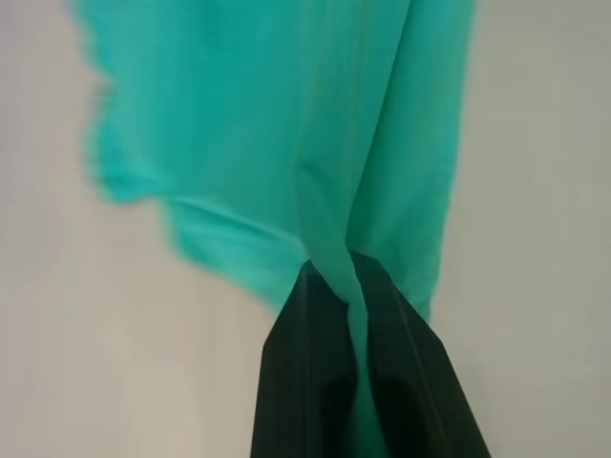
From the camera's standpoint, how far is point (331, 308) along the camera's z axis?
66 mm

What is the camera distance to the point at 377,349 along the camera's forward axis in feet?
0.198
